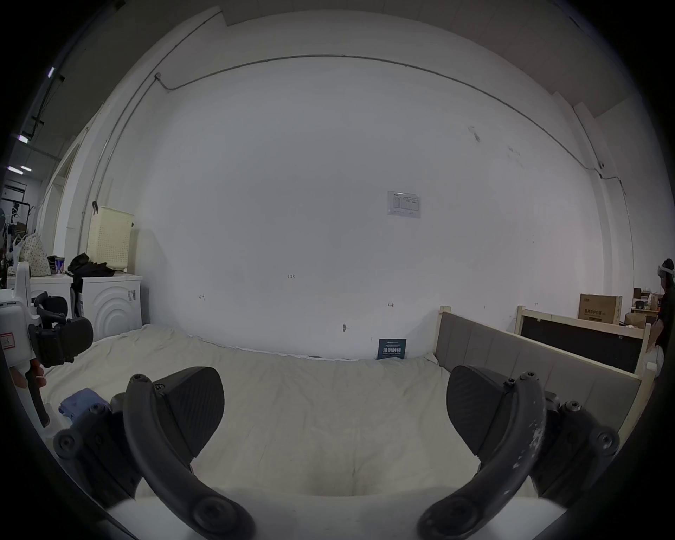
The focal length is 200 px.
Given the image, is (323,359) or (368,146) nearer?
(323,359)

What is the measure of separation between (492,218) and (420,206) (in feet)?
2.116

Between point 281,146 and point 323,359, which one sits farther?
point 281,146

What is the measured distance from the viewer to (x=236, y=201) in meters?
1.178

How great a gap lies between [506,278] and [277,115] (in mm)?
2175

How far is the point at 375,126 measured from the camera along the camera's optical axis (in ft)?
3.931

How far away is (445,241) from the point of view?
1193 millimetres

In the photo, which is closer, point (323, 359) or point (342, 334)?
point (323, 359)

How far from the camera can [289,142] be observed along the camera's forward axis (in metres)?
1.186

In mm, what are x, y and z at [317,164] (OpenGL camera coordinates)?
(-129, 699, -1188)

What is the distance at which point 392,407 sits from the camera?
61.2 centimetres

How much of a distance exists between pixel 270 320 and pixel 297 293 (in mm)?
244

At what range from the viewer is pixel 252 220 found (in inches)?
46.38

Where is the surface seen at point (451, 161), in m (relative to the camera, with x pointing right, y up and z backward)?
(0.856, 0.822, -1.204)

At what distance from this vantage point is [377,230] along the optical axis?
1.189 m

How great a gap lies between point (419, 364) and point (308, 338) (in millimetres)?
678

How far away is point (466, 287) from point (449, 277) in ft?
0.545

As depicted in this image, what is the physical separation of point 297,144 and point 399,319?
1347mm

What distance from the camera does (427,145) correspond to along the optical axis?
120.3cm

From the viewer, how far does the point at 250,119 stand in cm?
118.4

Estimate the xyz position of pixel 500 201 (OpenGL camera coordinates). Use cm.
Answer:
(131.9, 55.9, -120.3)
